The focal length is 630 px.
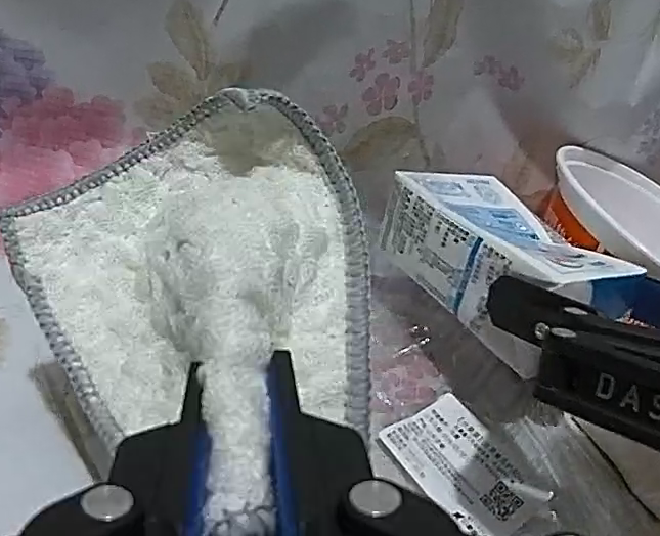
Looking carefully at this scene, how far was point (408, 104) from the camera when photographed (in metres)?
0.30

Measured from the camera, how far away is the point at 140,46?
250 mm

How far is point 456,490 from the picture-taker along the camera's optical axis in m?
0.22

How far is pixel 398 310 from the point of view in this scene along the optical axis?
0.30m

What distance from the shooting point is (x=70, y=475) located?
0.599 feet

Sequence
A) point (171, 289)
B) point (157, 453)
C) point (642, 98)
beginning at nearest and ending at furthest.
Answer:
1. point (157, 453)
2. point (171, 289)
3. point (642, 98)

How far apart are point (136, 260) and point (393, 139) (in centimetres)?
18.7

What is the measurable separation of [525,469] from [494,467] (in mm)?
16

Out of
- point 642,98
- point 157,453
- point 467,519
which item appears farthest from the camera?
point 642,98

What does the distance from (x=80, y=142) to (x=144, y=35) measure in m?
0.06

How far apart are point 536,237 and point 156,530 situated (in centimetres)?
21.3

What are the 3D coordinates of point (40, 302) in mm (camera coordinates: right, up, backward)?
(-71, -9, -145)

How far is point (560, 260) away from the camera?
23.0cm

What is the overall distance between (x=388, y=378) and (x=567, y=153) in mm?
172

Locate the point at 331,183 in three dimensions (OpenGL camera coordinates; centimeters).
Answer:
(0.0, 2.3, -17.1)

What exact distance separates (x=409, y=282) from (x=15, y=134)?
205 millimetres

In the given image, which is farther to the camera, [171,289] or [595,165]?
[595,165]

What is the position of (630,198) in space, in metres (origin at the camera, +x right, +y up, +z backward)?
(0.190, 0.040, -0.362)

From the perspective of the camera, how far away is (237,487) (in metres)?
0.10

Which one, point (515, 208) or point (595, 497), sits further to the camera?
point (515, 208)

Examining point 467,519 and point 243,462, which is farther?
point 467,519

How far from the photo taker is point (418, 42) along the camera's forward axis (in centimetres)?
28.0

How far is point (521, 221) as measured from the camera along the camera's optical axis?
26.8cm
